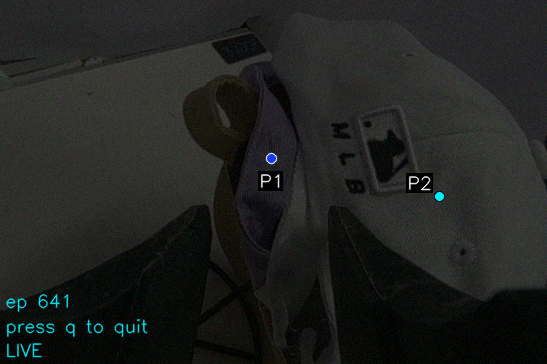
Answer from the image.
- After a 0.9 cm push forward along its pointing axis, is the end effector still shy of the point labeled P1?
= Yes.
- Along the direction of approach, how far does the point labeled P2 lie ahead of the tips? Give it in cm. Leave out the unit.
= 0.7
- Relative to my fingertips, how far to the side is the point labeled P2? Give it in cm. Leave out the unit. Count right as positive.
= 5.5
